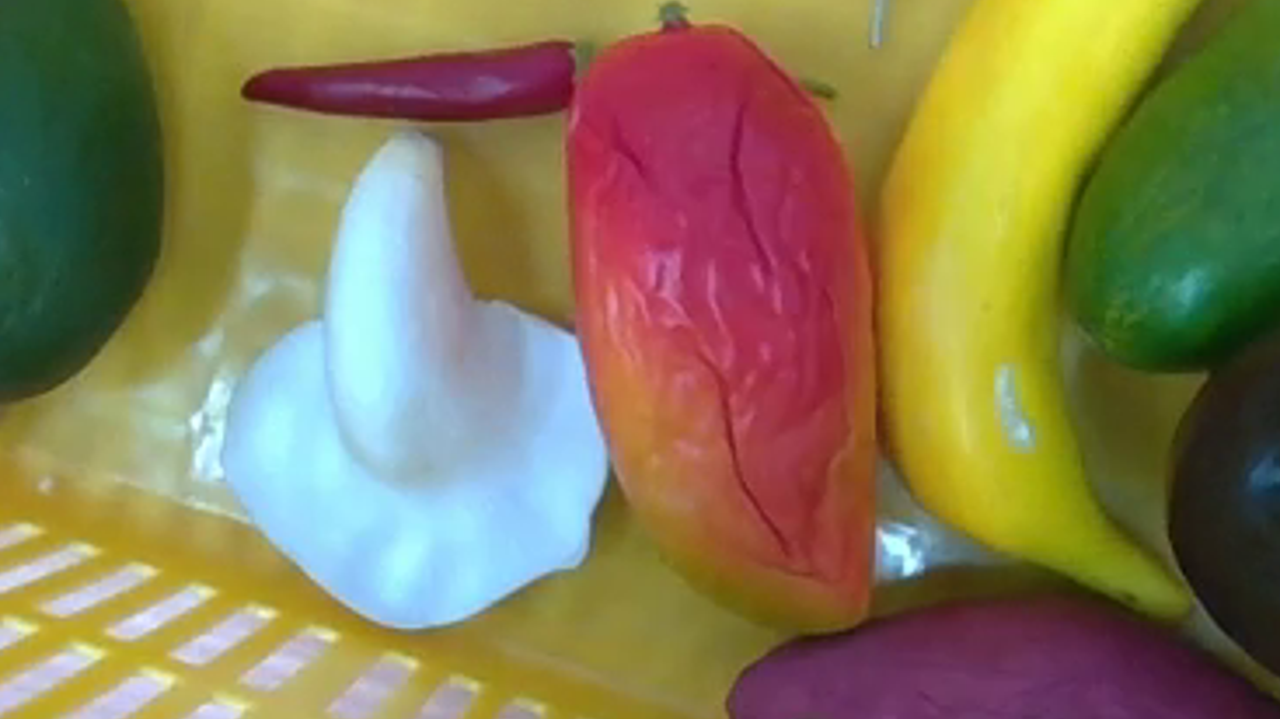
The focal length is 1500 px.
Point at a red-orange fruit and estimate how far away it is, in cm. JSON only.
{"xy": [727, 305], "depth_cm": 23.2}
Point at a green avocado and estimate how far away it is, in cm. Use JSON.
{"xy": [15, 148], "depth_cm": 26.1}
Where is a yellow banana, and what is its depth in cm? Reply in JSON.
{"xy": [1030, 148], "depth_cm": 24.0}
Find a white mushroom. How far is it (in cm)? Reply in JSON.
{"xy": [413, 427], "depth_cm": 26.2}
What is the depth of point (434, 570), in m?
0.28
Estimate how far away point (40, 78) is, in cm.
26.3
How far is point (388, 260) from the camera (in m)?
0.25
